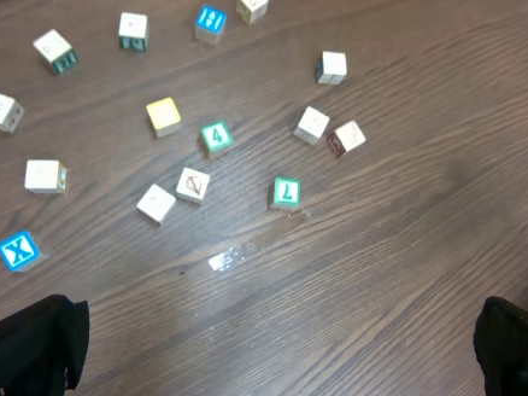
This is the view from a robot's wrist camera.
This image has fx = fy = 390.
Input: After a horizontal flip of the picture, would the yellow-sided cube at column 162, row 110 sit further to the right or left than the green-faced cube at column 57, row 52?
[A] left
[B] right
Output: A
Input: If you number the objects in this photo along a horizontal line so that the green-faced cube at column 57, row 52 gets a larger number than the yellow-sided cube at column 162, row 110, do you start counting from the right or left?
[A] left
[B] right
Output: B
